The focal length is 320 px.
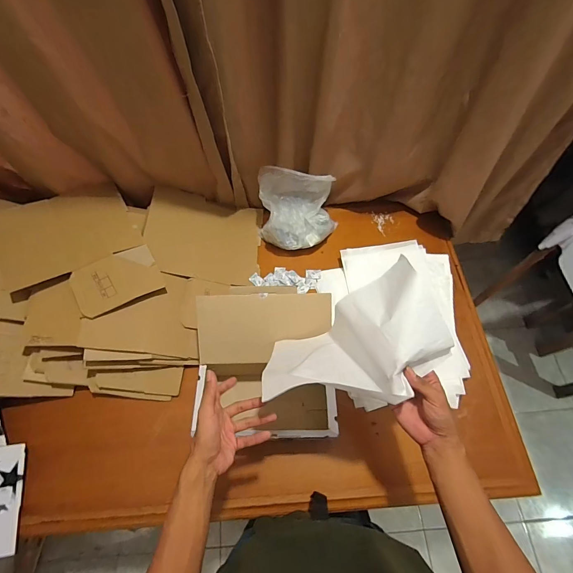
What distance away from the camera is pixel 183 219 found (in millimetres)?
873

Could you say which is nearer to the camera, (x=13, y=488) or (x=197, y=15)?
(x=197, y=15)

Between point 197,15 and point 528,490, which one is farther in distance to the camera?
point 528,490

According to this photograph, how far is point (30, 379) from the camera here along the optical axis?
2.260ft

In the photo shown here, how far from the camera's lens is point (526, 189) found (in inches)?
34.79

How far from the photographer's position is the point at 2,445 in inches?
25.45

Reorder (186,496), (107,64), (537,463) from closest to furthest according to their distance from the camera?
(186,496)
(107,64)
(537,463)

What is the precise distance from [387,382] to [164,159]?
2.413 feet

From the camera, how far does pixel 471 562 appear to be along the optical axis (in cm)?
37.5

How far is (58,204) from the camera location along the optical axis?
84.0cm

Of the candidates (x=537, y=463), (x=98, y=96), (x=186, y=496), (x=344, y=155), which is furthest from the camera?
(x=537, y=463)

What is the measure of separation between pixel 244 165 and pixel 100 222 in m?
0.400

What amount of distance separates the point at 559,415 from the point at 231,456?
67.96 inches

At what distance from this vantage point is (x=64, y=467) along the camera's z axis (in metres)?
0.660

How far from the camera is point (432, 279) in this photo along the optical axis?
2.778 ft

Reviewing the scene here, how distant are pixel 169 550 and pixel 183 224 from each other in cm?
71.9

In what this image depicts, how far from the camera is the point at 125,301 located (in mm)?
722

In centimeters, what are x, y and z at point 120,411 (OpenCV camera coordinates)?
(-38.6, 29.1, 70.2)

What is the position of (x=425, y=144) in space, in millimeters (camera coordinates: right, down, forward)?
(319, -325, 772)

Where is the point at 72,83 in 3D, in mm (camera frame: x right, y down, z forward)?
(-402, -378, 612)

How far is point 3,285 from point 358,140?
910 millimetres

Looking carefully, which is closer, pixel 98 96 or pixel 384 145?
pixel 98 96

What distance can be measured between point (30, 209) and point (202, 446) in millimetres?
798
